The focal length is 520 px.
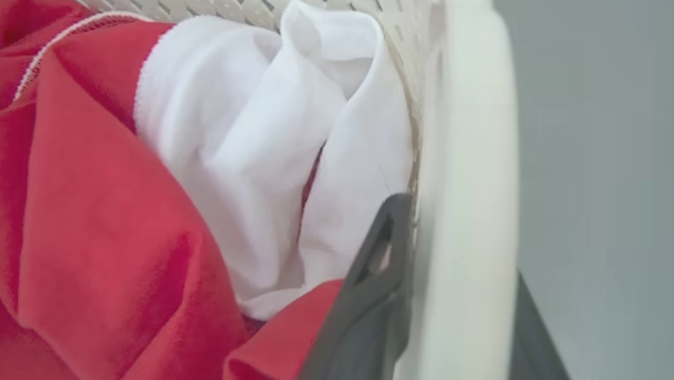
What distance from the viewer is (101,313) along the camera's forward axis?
0.159m

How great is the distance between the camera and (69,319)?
0.163 metres

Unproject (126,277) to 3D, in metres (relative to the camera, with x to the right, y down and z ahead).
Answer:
(-0.057, 0.024, 0.157)

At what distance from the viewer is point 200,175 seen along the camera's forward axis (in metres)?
0.169

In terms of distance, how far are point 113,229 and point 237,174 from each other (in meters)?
0.036

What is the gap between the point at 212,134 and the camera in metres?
0.170

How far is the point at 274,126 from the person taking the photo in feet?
0.524

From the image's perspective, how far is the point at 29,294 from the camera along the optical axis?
0.167 metres

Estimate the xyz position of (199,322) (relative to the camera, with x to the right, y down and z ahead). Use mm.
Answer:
(-35, 35, 147)

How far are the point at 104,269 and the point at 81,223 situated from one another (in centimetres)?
1.5

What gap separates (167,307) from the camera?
0.156m

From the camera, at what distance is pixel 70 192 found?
165 millimetres

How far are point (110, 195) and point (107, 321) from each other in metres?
0.035

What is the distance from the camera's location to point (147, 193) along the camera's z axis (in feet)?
0.524

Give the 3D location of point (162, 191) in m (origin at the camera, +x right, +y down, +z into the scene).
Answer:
(-0.048, 0.000, 0.159)
